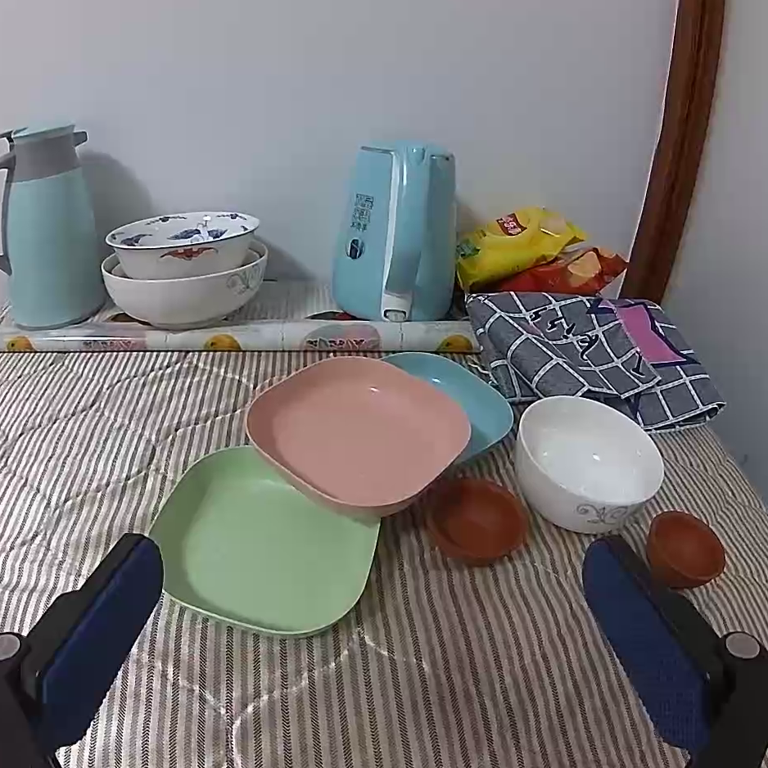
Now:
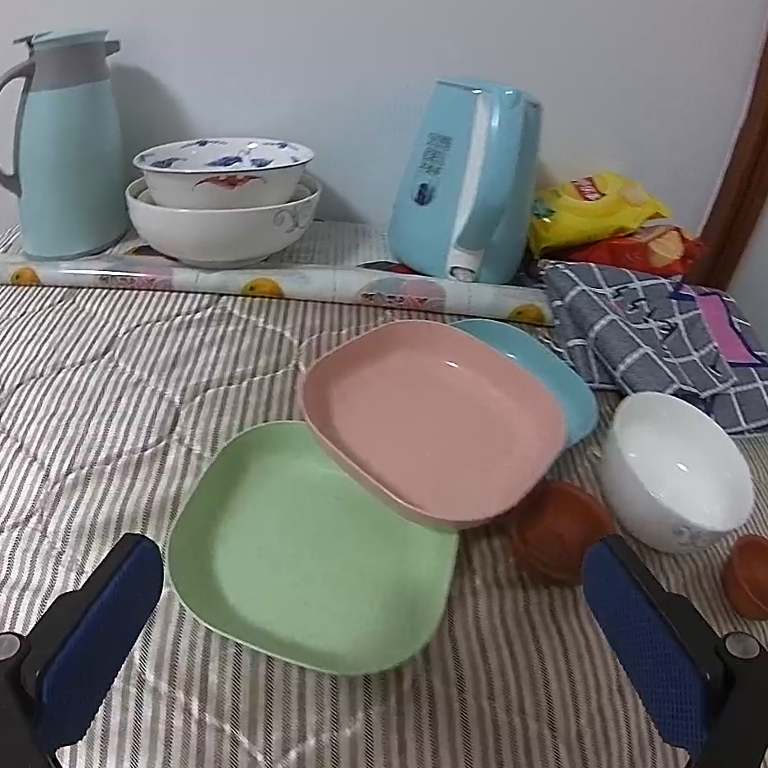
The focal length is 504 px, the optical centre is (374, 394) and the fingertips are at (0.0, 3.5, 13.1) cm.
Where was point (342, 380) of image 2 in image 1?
[283, 410]
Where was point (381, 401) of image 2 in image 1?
[316, 424]
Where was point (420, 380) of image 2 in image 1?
[348, 405]
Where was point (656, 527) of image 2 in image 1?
[563, 508]
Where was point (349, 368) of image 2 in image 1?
[288, 400]
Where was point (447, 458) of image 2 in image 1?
[370, 465]
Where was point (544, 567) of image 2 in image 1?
[465, 552]
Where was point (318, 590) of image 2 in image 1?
[269, 576]
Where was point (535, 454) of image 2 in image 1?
[446, 455]
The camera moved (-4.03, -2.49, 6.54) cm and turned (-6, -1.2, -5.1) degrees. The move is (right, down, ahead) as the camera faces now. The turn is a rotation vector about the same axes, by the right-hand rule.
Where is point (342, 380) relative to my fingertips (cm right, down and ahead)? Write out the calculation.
Same point in image 1: (283, 410)
Lens distortion: small
Corrected for the turn = (283, 410) rotated by (6, 1.2, 5.1) degrees = (295, 350)
Shift in x = 295 - 342 = -47 px
Pixels from centre = 295 - 374 = -79 px
Depth = (focal length * move right - pixels from centre * move ahead) / shift = (504 * (-4.03) - (-79) * 6.54) / (-47) = (-2031.12 - (-516.66)) / (-47) = -1514.46 / (-47) = 32.2 cm
Right of the camera = (x - centre x) * depth / focal length = (342 - 374) * 32.2 / 504 = -2.0 cm
Down from the camera = (y - centre y) * depth / focal length = (380 - 394) * 32.2 / 504 = -0.9 cm
From the fingertips = (right, down, depth) - fingertips = (-2.0, -0.9, 32.2) - (0.0, 3.5, 13.1) = (-2.0, -4.4, 19.1) cm
If I closed now, would that point be between the fingertips? no
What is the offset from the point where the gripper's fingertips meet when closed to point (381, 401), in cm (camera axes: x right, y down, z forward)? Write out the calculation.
Same point in image 1: (316, 424)
Lens distortion: small
Corrected for the turn = (316, 424) rotated by (6, 1.2, 5.1) degrees = (327, 366)
Shift in x = 327 - 381 = -54 px
Pixels from centre = 327 - 374 = -47 px
Depth = (focal length * move right - pixels from centre * move ahead) / shift = (504 * (-4.03) - (-47) * 6.54) / (-54) = (-2031.12 - (-307.38)) / (-54) = -1723.74 / (-54) = 31.9 cm
Right of the camera = (x - centre x) * depth / focal length = (381 - 374) * 31.9 / 504 = 0.4 cm
Down from the camera = (y - centre y) * depth / focal length = (401 - 394) * 31.9 / 504 = 0.4 cm
From the fingertips = (right, down, depth) - fingertips = (0.4, 0.4, 31.9) - (0.0, 3.5, 13.1) = (0.4, -3.1, 18.8) cm
If I closed now, would that point be between the fingertips? no
